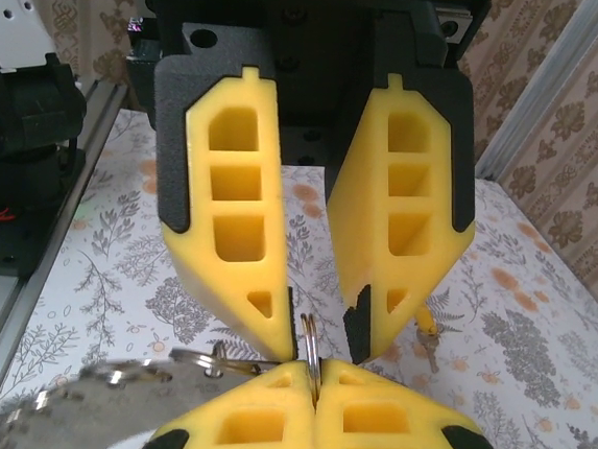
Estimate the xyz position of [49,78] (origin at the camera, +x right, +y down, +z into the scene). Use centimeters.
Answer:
(-20.9, -12.2, 34.3)

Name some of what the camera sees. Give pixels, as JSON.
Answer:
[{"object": "small silver ring", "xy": [309, 336]}]

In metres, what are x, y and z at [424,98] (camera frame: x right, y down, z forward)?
(0.031, -0.031, 0.099)

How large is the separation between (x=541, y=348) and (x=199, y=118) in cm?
52.2

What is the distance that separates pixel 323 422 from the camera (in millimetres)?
64

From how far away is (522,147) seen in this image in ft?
2.67

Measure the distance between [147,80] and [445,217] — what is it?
3.67 inches

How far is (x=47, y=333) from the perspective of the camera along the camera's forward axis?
32.4 cm

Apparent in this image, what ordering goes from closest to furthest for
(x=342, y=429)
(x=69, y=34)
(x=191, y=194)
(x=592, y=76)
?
1. (x=342, y=429)
2. (x=191, y=194)
3. (x=69, y=34)
4. (x=592, y=76)

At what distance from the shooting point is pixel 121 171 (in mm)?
502

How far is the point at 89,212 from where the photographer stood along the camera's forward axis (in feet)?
1.43

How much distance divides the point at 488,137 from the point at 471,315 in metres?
0.50

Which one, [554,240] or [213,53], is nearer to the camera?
[213,53]

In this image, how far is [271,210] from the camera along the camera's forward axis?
0.292ft

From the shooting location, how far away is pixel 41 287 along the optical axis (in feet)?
1.17

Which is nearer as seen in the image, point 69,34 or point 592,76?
point 69,34

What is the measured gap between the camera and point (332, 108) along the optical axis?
13.3 centimetres
